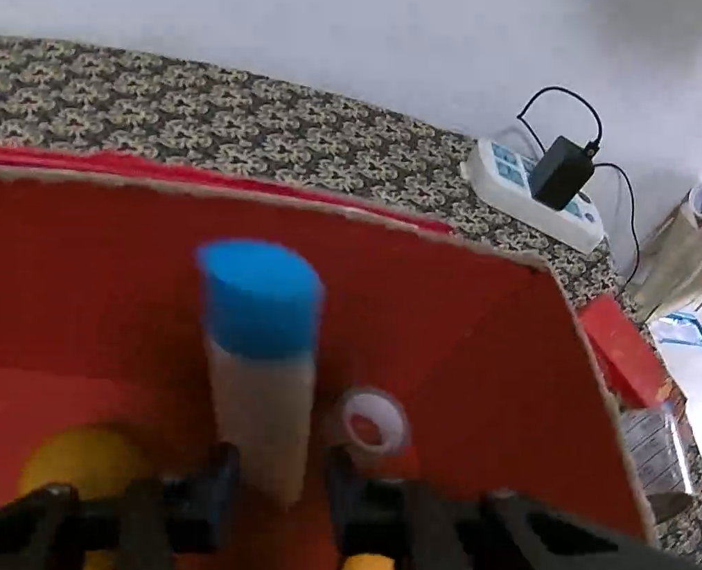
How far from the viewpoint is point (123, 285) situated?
17.8 centimetres

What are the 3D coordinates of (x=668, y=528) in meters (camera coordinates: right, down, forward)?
(0.276, 0.196, 0.341)

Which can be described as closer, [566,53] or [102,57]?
[102,57]

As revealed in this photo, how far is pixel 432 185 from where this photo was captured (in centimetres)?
49.7

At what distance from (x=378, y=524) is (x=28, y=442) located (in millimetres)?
180

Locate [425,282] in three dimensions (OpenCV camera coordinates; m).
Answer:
(0.031, -0.001, 0.215)

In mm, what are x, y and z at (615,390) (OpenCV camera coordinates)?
(212, 79, 366)

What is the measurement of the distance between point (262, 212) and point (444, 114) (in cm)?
49.0

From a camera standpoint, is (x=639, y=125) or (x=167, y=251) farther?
(x=639, y=125)

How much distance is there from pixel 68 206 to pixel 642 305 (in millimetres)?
899

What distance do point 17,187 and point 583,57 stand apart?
2.076 ft

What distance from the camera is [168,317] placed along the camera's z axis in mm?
199

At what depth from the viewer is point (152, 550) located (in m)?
0.068

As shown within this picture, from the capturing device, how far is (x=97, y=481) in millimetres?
148

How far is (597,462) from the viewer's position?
176mm

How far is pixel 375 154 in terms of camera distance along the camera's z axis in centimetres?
48.8

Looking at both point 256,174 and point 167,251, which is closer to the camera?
point 167,251

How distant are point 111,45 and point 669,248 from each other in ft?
2.909

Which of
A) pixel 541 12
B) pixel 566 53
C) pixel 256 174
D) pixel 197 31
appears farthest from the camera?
pixel 566 53

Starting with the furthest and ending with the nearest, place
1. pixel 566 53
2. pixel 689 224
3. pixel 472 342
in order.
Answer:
pixel 689 224
pixel 566 53
pixel 472 342

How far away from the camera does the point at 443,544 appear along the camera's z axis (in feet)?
0.243

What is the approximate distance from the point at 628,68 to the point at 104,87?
0.619m

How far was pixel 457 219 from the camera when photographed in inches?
18.60
